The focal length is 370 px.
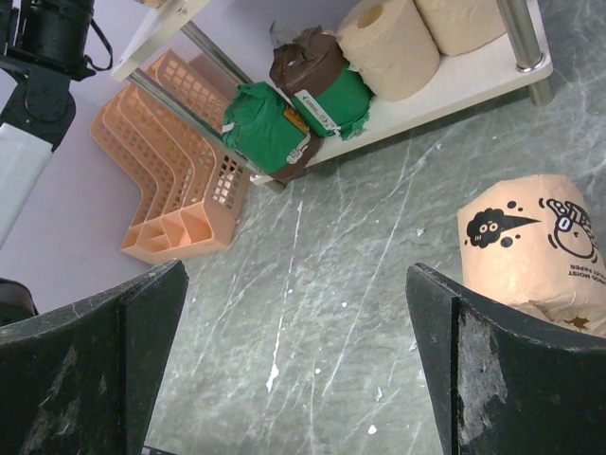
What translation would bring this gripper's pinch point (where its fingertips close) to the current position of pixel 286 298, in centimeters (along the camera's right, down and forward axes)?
(-3.5, 10.0, 44.8)

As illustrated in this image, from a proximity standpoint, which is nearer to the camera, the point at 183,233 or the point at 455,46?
the point at 455,46

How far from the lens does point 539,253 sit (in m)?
0.296

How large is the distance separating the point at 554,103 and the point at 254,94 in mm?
399

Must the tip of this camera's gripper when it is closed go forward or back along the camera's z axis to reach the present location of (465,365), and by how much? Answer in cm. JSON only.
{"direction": "back", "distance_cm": 5.2}

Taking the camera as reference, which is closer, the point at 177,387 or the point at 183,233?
the point at 177,387

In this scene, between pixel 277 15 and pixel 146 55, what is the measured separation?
31.5 centimetres

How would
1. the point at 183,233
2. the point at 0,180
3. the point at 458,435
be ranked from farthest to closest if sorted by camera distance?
the point at 183,233 > the point at 0,180 > the point at 458,435

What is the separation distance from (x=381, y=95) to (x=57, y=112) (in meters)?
0.422

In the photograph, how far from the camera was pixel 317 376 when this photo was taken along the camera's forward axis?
492mm

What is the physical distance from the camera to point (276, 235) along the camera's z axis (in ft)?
2.259

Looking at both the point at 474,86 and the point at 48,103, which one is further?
the point at 474,86

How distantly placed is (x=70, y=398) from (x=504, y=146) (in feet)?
1.702

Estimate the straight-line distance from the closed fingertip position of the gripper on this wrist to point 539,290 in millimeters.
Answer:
226

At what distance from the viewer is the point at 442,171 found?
0.520 meters

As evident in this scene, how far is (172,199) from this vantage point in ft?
3.143

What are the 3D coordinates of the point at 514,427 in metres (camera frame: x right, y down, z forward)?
(0.043, 0.042, 0.077)

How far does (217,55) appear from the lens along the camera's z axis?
681 millimetres

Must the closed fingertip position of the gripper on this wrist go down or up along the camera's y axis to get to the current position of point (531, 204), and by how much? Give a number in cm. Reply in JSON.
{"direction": "up", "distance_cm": 3.5}

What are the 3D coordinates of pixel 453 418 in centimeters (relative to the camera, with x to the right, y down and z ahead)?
(4.1, 5.5, 10.5)

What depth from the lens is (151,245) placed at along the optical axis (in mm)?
892

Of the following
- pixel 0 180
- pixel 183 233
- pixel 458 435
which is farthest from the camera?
pixel 183 233

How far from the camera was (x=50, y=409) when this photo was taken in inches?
2.72

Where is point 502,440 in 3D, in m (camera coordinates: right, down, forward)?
(0.043, 0.048, 0.082)

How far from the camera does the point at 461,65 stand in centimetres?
50.0

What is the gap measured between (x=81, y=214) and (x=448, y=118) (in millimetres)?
834

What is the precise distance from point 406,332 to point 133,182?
0.853 metres
